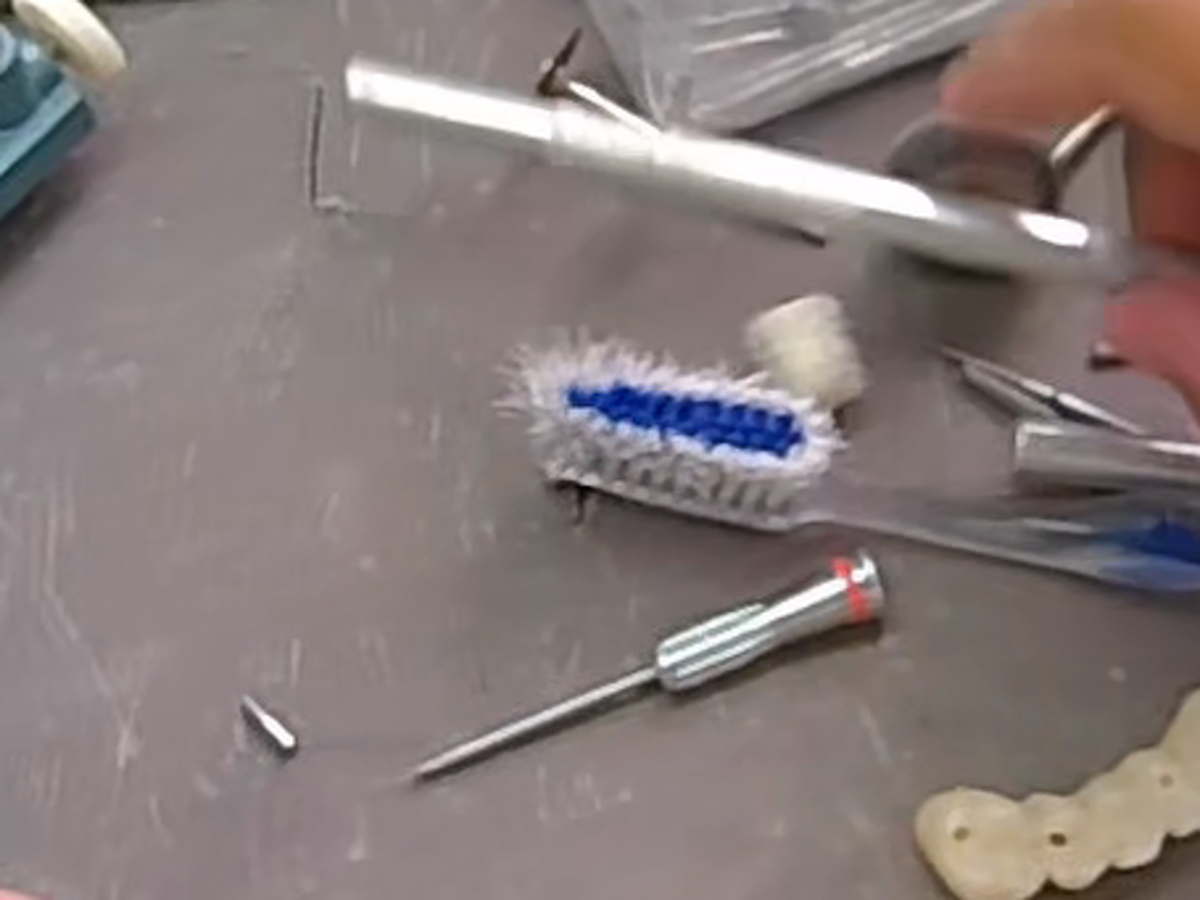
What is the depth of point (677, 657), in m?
0.21
